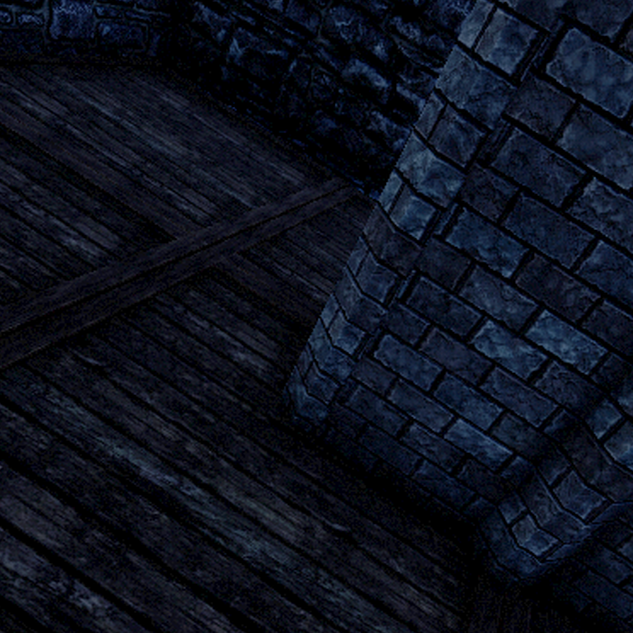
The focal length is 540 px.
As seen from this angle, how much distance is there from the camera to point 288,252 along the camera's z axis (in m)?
5.07

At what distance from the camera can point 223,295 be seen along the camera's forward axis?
4.12 meters

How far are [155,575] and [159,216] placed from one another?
2.97 metres

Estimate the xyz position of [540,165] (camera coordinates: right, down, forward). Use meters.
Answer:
(0.93, -0.61, 2.25)

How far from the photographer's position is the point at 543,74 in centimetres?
215

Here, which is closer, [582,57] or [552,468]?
[582,57]

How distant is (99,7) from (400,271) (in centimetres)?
568

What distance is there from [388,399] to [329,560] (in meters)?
0.91

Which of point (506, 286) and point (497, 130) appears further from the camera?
point (506, 286)

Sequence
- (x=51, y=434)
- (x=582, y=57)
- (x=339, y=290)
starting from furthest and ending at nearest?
(x=339, y=290) → (x=51, y=434) → (x=582, y=57)

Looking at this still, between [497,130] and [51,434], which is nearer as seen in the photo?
[497,130]

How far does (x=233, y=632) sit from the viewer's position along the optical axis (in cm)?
219

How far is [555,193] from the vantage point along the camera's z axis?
7.42 ft

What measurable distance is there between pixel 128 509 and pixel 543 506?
2038mm

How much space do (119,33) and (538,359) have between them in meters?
6.57

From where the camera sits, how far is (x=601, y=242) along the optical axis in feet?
7.35

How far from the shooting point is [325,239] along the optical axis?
5.59 meters

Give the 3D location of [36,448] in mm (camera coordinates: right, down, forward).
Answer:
(-1269, 620, 2570)

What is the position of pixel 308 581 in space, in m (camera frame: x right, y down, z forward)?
(-0.03, 1.28, 2.50)

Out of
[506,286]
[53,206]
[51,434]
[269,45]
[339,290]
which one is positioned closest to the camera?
[506,286]

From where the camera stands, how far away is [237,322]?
3.92 meters

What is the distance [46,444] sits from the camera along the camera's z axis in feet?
8.54

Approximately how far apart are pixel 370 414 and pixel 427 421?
341 mm
